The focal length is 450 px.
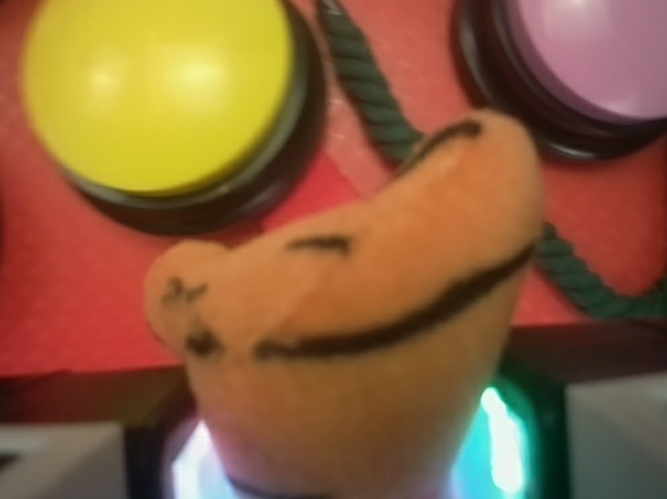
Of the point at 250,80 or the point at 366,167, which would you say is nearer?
the point at 250,80

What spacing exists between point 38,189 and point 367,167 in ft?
0.368

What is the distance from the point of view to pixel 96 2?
10.8cm

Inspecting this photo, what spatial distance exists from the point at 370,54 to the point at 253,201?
0.061 metres

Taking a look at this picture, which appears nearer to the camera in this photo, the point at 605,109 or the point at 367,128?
the point at 605,109

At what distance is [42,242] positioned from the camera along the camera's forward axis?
14.8 cm

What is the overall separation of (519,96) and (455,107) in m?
0.023

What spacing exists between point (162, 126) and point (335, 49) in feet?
0.209

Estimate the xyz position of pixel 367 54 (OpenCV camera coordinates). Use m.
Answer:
(0.011, -0.062, 0.140)

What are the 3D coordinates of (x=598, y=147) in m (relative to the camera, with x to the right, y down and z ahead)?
(0.086, -0.033, 0.138)

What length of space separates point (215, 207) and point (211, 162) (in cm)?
1.9

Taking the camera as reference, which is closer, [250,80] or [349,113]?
[250,80]

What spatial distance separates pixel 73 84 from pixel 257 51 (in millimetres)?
46

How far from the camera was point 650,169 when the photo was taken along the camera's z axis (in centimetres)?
15.3

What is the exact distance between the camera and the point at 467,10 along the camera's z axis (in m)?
0.136

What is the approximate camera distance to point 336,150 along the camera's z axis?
15.1 cm

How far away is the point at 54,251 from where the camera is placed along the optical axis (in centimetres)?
14.9

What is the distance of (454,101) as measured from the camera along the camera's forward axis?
0.492 feet

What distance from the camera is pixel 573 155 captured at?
5.60 inches

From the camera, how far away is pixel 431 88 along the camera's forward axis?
0.150 meters

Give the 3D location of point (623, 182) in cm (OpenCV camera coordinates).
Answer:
(10.4, -2.4, 15.3)
